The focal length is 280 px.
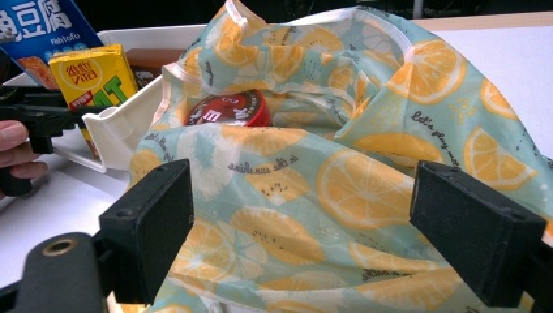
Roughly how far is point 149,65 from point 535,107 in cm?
42.1

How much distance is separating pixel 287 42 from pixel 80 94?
20.9 centimetres

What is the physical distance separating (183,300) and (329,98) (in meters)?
0.185

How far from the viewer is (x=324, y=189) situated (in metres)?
0.131

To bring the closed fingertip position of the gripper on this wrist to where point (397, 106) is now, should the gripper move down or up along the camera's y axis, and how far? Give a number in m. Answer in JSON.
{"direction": "up", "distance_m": 0.032}

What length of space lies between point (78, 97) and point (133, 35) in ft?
0.680

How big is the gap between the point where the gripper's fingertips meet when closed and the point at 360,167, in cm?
3.1

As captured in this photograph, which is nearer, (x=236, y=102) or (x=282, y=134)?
(x=282, y=134)

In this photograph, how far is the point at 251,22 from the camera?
0.667 ft

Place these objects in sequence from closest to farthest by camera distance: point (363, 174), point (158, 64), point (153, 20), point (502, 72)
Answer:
point (363, 174) → point (502, 72) → point (158, 64) → point (153, 20)

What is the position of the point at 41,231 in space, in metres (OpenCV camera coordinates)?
(-0.227, 0.072, 0.272)

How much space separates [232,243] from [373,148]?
0.086 meters

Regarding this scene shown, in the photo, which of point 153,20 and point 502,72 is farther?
point 153,20

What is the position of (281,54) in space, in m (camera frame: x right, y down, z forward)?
(0.004, -0.080, 0.220)

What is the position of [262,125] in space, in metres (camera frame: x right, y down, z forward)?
(-0.009, -0.022, 0.200)

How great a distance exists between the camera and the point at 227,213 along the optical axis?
0.139 metres

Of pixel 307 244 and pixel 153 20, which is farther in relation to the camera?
pixel 153 20

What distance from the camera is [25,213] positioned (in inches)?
11.73

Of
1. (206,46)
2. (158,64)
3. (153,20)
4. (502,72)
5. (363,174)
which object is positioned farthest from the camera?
(153,20)

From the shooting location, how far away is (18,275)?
0.239m

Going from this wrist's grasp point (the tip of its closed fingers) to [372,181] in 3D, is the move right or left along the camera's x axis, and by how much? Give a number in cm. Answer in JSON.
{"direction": "right", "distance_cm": 3.3}

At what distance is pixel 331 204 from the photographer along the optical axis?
13.1 cm

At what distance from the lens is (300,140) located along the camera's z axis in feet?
0.429

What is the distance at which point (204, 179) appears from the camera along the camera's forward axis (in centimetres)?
14.6

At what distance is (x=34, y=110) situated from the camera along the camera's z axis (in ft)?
0.852

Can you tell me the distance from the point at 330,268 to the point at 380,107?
0.253 feet

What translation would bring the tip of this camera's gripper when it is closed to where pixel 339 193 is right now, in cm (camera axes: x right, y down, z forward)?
(2.0, 0.8, 1.6)
